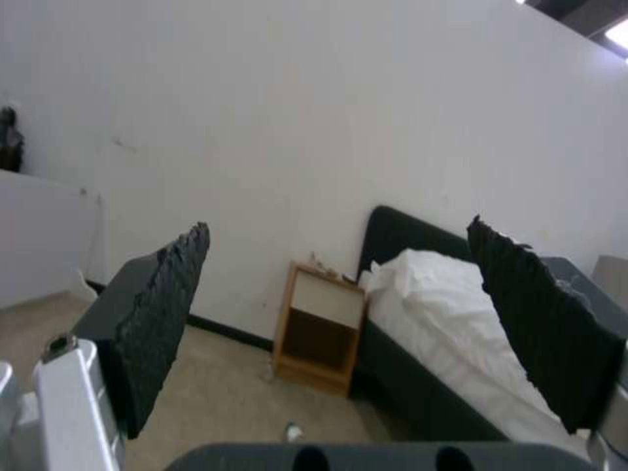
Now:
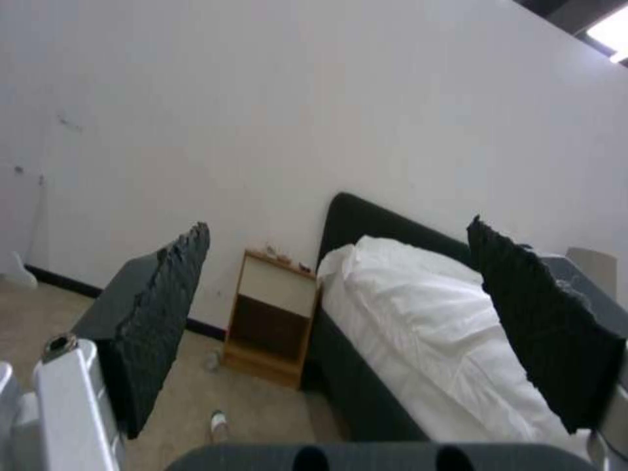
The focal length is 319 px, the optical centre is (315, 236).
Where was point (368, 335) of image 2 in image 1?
[439, 353]
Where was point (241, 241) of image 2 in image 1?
[284, 254]
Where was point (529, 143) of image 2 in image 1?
[558, 154]
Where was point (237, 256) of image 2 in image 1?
[282, 269]
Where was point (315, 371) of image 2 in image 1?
[361, 379]
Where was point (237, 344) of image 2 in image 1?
[289, 355]
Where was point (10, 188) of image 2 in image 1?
[76, 209]
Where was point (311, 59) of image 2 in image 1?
[350, 78]
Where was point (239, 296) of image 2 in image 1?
[290, 309]
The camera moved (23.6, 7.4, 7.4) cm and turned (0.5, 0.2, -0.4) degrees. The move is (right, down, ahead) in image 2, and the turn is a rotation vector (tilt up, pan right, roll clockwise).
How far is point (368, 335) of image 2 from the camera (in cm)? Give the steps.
Match in image 1: (439, 353)
Lens distortion: small, but non-square pixels can throw off triangulation
Depth by eye: about 95.4 cm
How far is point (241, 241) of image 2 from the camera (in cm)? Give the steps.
Match in image 1: (284, 254)
Lens distortion: small
Corrected for the turn = (284, 254) rotated by (-0.5, -0.2, 0.4) degrees = (283, 257)
Parallax in x = 283 - 241 = 42 px
Pixels from centre = 283 - 315 = -32 px
Depth = (focal length * move right - pixels from centre * move ahead) / parallax = (319 * 23.6 - (-32) * 7.4) / 42 = (7528.4 - (-236.8)) / 42 = 7765.2 / 42 = 184.9 cm
